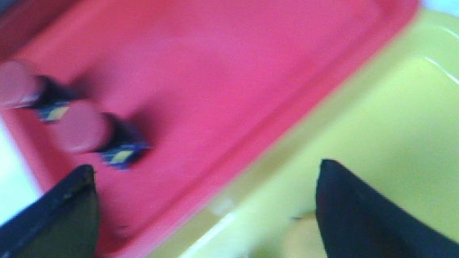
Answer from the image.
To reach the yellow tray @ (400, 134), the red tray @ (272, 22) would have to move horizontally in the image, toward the right.
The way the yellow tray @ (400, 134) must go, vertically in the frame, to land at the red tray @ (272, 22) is up.
